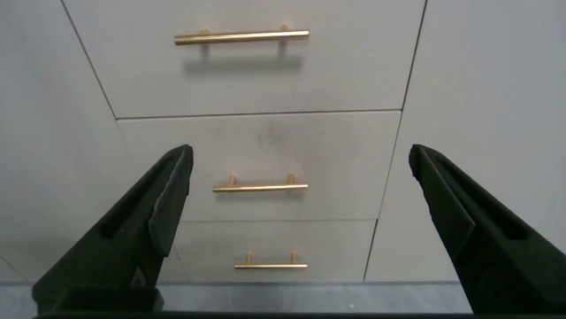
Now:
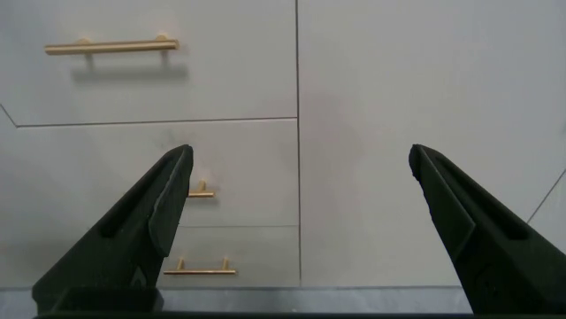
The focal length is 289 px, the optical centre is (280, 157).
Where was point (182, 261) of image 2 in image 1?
[250, 256]
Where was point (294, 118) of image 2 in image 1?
[399, 110]
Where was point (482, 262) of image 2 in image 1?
on the gripper
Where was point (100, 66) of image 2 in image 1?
[214, 57]
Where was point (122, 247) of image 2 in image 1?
on the gripper
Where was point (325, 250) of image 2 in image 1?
[393, 243]
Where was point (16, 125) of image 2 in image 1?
[116, 117]
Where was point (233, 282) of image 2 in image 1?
[292, 277]
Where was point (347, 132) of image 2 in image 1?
[446, 123]
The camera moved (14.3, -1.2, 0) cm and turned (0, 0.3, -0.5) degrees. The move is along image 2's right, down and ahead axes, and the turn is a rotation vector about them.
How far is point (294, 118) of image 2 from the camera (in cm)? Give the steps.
Match in image 1: (399, 110)
Lens distortion: small
With the camera's turn undone = (399, 110) rotated by (0, -0.3, 0.5) degrees = (398, 111)
Disparity in x = 398 - 294 = 104 px
Pixels from centre = 398 - 280 = 118 px
Depth = (focal length * move right - pixels from centre * move ahead) / disparity = (289 * 14.3 - 118 * 0) / 104 = (4132.7 - 0) / 104 = 4132.7 / 104 = 39.7 cm
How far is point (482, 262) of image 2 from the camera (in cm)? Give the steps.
Match in image 1: it moves with the camera, so can't triangulate
Depth ~ 8.1 cm
